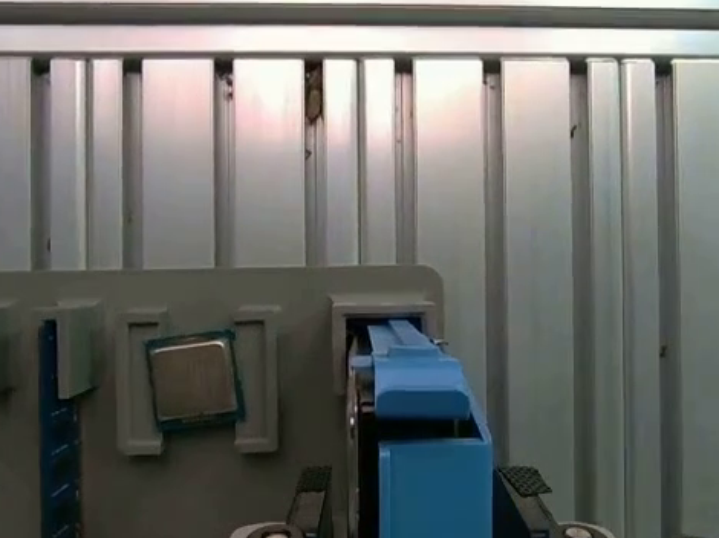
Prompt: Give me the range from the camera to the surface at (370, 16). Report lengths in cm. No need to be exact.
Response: Depth: 27 centimetres.

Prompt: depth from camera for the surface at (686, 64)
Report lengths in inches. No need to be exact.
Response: It's 11 inches away.

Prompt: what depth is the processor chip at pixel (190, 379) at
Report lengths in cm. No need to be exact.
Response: Approximately 25 centimetres.

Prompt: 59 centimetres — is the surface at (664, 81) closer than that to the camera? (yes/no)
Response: Yes

